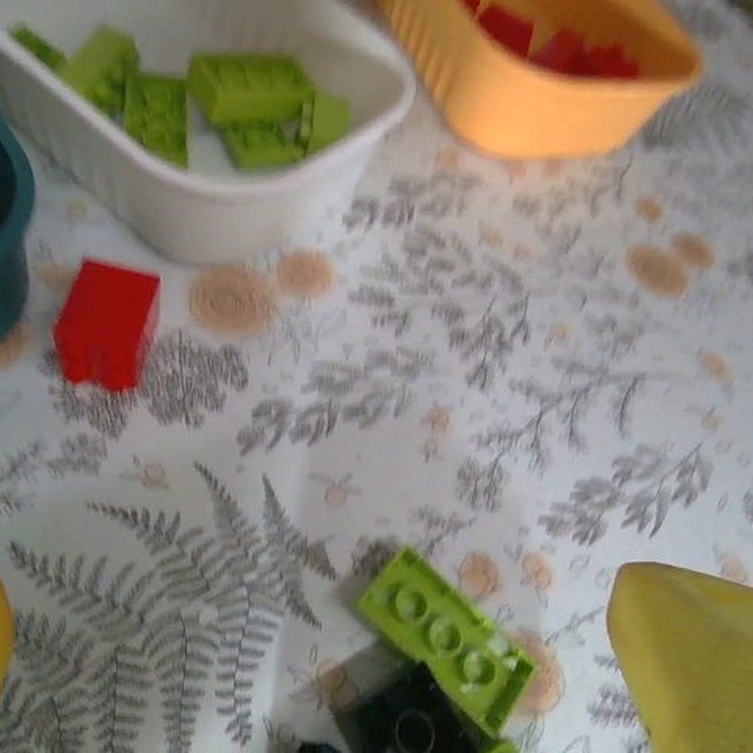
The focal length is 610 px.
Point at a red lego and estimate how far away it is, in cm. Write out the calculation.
Position in the image: (109, 320)
Edges: (92, 380), (120, 268)
Size in pixels = √((120 - 92)² + (380 - 268)²) = 115 px
True size ≈ 4.7 cm
Distance from the camera = focal length · true size / size in pixels = 610 · 4.7 / 115 = 24.9 cm
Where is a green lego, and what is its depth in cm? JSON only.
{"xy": [419, 612], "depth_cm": 22.6}
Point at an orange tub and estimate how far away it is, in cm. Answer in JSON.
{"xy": [513, 109], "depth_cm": 34.6}
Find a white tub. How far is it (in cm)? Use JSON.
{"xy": [206, 212], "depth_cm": 24.9}
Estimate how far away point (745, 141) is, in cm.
46.4
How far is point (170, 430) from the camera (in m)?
0.25
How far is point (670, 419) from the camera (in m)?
0.31
